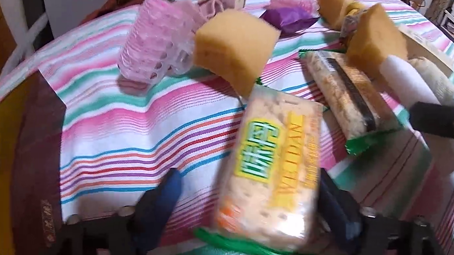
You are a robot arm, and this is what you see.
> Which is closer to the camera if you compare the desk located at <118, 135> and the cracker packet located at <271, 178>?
The cracker packet.
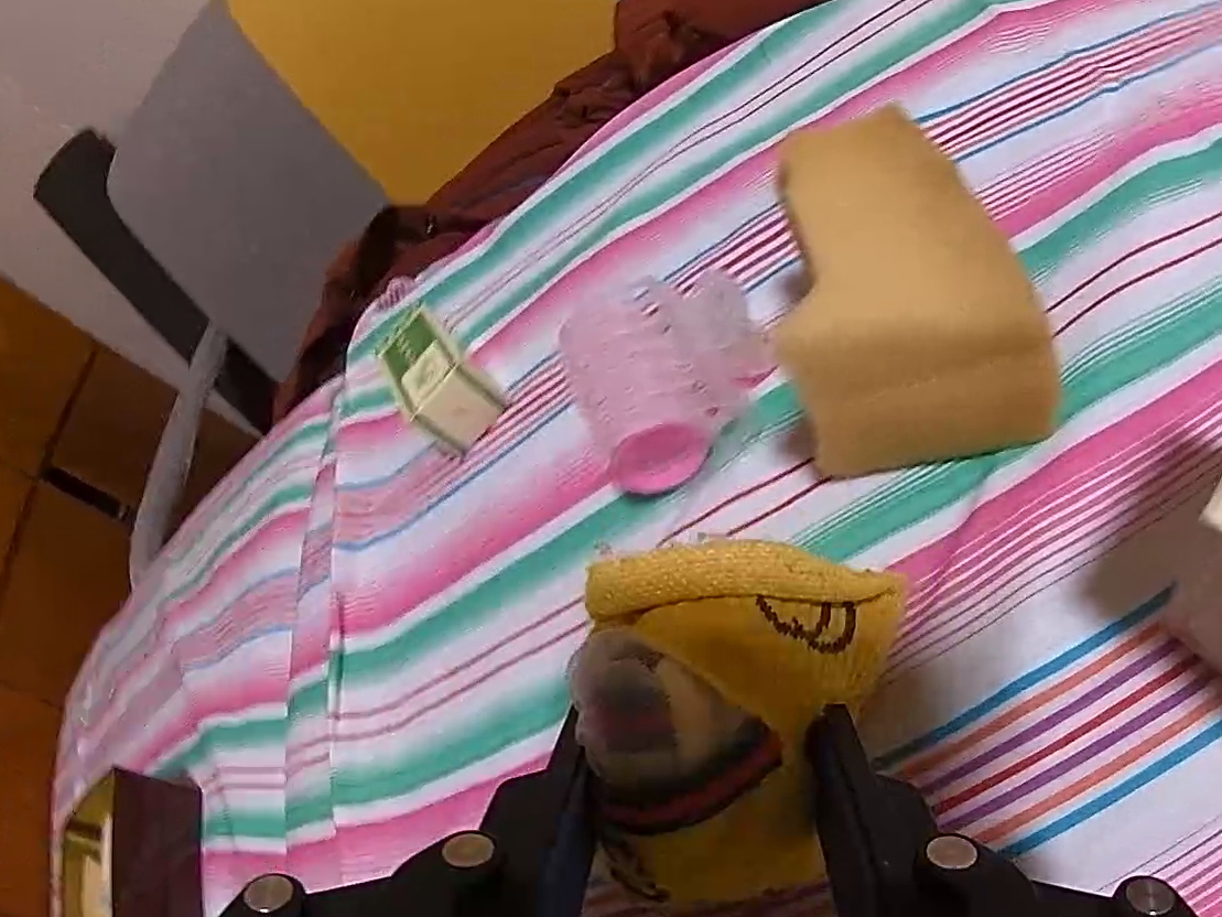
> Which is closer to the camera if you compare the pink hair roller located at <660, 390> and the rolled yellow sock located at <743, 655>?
The rolled yellow sock.
